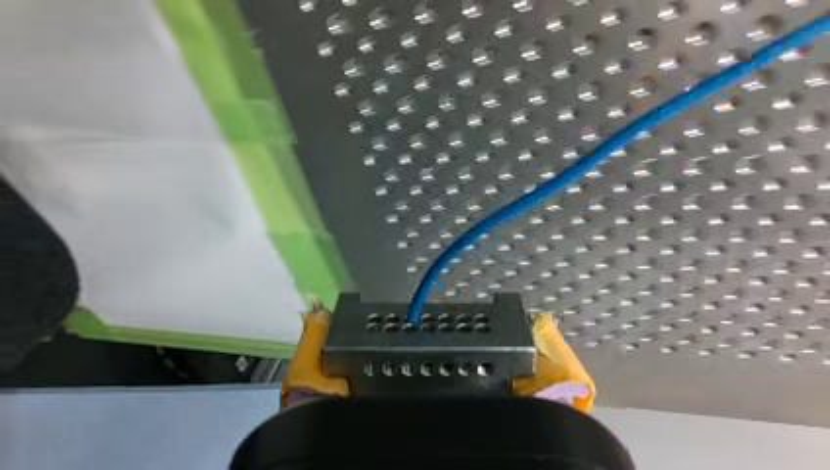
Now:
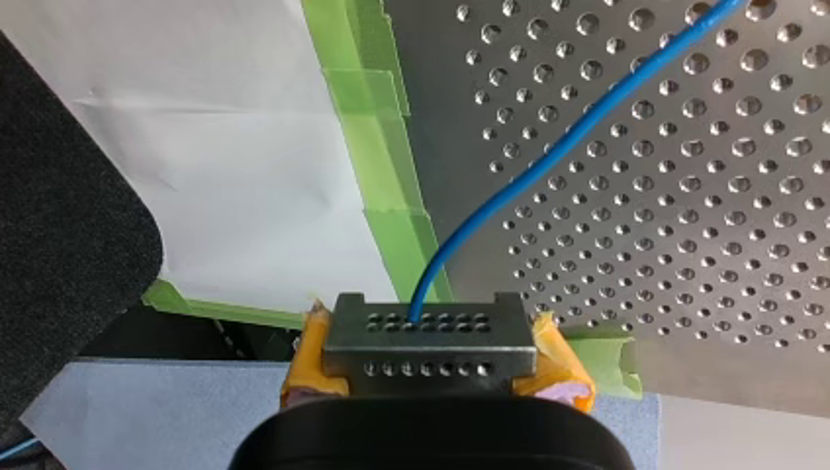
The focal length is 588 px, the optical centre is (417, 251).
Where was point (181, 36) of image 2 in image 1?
[66, 69]
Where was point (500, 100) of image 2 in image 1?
[373, 130]
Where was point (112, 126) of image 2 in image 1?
[14, 156]
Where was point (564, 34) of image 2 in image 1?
[424, 68]
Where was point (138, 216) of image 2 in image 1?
[50, 243]
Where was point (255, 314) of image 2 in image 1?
[177, 337]
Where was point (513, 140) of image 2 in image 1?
[393, 165]
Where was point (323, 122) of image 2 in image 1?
[214, 150]
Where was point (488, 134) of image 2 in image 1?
[369, 161]
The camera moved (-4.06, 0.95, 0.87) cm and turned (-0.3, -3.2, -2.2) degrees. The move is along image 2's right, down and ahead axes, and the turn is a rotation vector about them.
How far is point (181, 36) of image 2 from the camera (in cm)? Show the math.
Same point in image 1: (66, 69)
Lens distortion: small
With the camera's turn undone = (66, 69) rotated by (0.3, 3.2, 2.2) degrees = (116, 59)
Shift in x = 116 - 181 = -65 px
Pixels from centre = 116 - 417 = -301 px
Depth = (focal length · move right - pixels from centre · move ahead) / shift = (588 · (-4.06) - (-301) · 0.87) / (-65) = (-2387.28 - (-261.87)) / (-65) = -2125.41 / (-65) = 32.7 cm
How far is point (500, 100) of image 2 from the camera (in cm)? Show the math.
Same point in image 1: (373, 130)
Lens distortion: small
With the camera's turn undone = (373, 130) rotated by (0.3, 3.2, 2.2) degrees = (411, 126)
Shift in x = 411 - 500 = -89 px
Pixels from centre = 411 - 417 = -6 px
Depth = (focal length · move right - pixels from centre · move ahead) / shift = (588 · (-4.06) - (-6) · 0.87) / (-89) = (-2387.28 - (-5.22)) / (-89) = -2382.06 / (-89) = 26.8 cm
